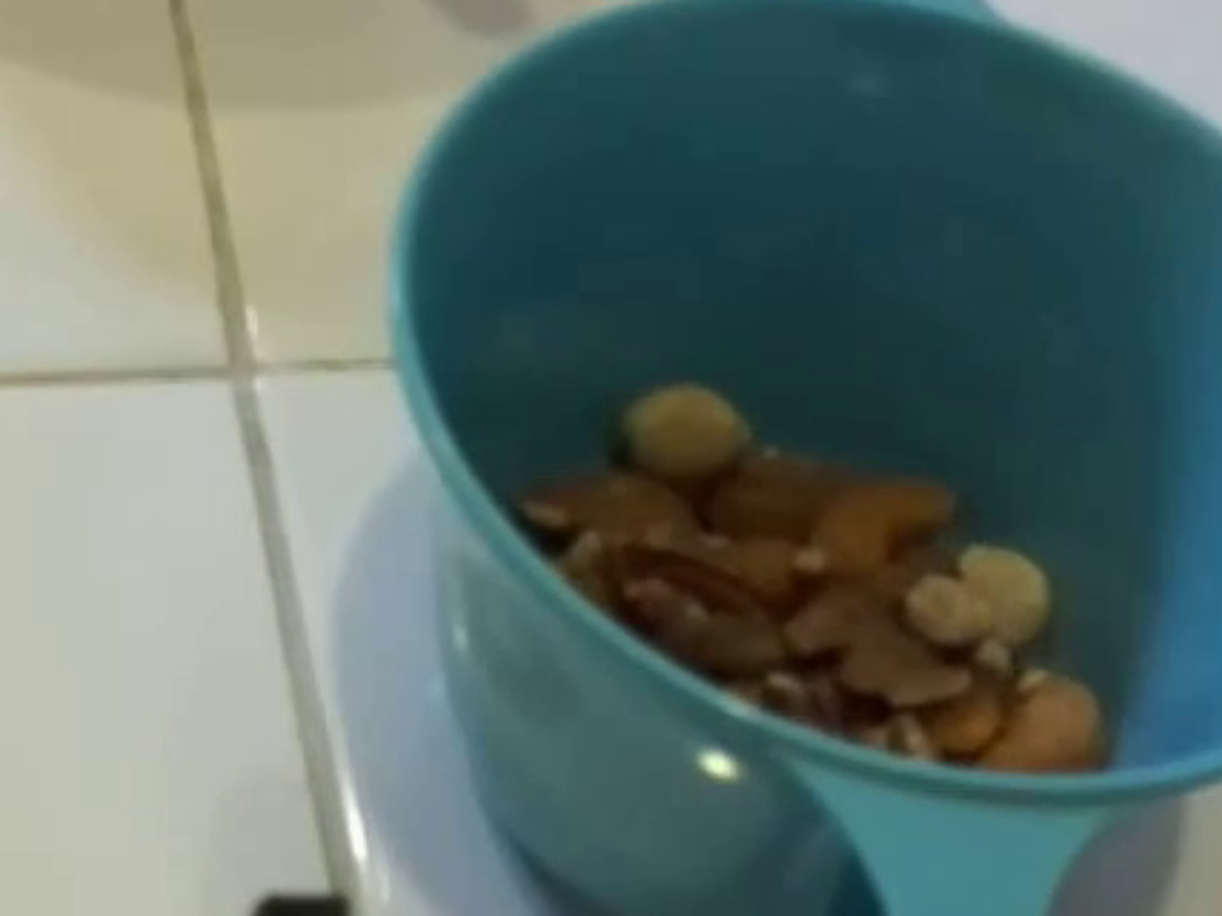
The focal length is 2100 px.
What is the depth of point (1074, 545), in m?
0.231
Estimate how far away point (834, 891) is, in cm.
18.1
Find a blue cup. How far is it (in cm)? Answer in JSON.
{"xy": [1034, 353], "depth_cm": 22.9}
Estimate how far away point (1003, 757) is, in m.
0.213
